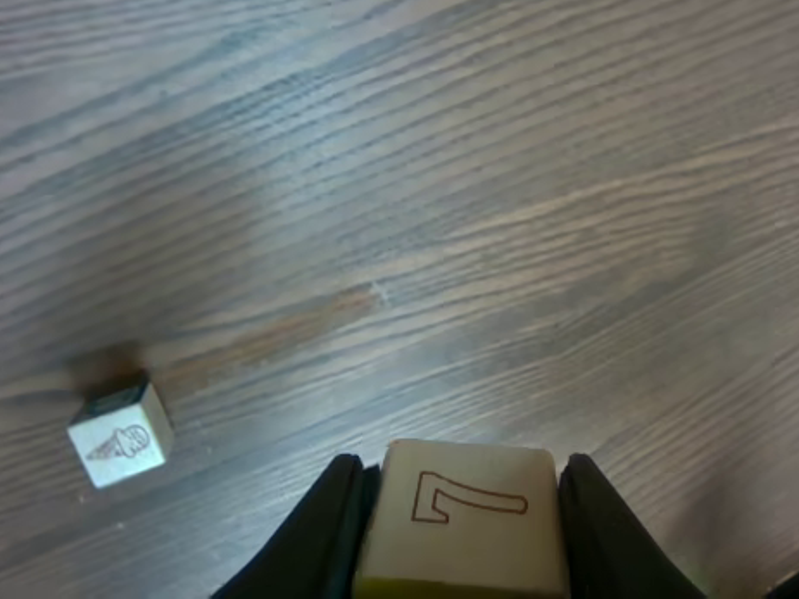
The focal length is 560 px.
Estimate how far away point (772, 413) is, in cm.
42.2
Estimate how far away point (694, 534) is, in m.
0.416
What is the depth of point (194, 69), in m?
0.248
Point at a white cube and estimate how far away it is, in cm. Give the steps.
Position in the image: (121, 434)
Endpoints: (106, 397), (136, 474)
Apparent span = √((136 - 106)² + (474 - 397)²) = 83 px
Actual span ≈ 3.7 cm
Depth = focal length × actual span / apparent span = 560 × 3.7 / 83 = 25.0 cm
